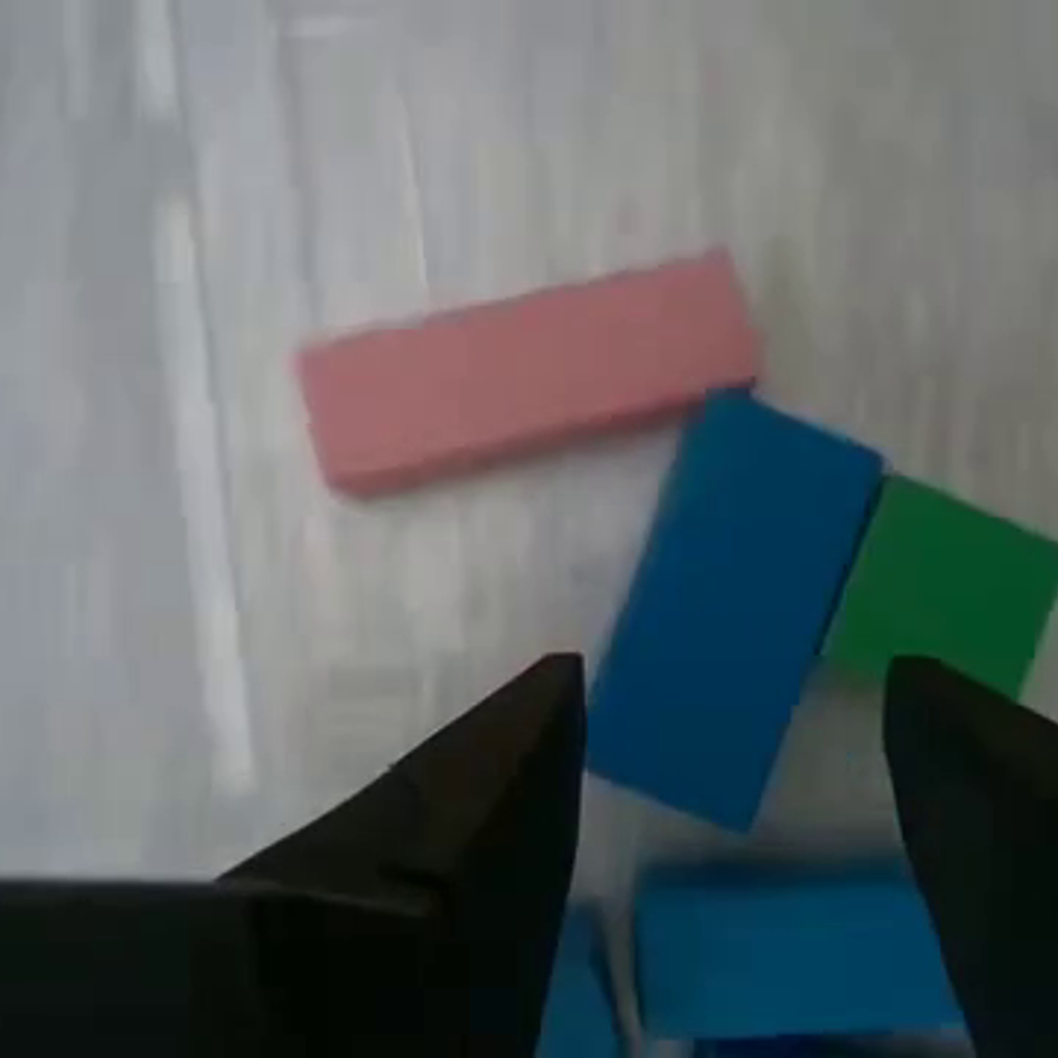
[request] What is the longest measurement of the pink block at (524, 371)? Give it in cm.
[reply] 7.2
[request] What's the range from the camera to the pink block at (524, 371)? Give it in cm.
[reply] 15.3
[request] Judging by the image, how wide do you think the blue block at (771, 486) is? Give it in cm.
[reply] 2.8
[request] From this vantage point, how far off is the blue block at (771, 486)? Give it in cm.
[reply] 14.0
